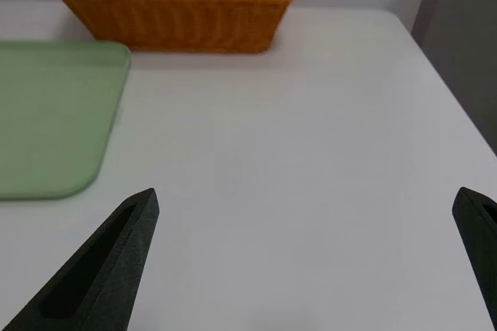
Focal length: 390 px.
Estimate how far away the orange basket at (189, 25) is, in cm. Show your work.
Physical size ≈ 23.3 cm
Opposite edges: (86, 26), (277, 26)
Size in pixels = 277 - 86 = 191 px
Distance = focal length * physical size / size in pixels = 390 * 23.3 / 191 = 47.6 cm
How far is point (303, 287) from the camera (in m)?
0.282
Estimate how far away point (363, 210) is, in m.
0.335
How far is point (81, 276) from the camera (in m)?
0.084
